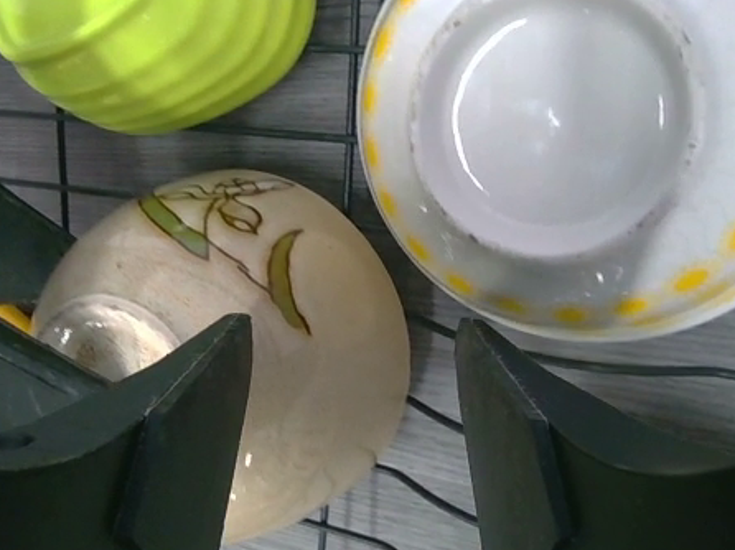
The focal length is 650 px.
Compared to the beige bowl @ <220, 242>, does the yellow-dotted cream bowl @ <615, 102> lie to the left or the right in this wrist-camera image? right
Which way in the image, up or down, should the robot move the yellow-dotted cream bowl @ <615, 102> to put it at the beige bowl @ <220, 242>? down
